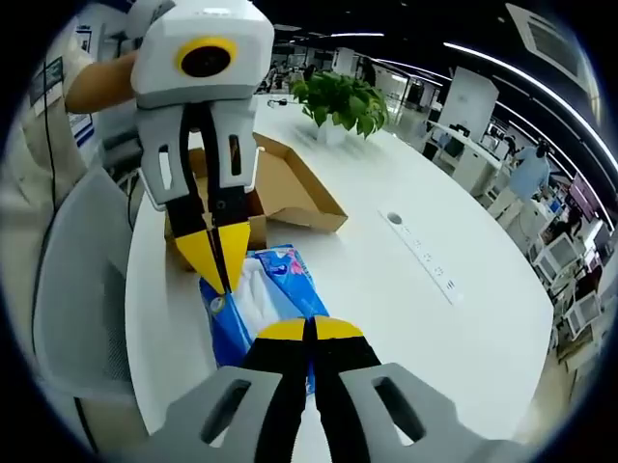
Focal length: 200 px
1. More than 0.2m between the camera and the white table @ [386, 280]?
Yes.
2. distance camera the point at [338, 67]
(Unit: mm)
Approximately 4861mm.
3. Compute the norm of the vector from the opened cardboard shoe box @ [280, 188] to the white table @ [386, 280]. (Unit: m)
My estimate is 0.265m.
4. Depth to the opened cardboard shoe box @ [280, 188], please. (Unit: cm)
About 39.0cm.
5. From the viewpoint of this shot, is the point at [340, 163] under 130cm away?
Yes.
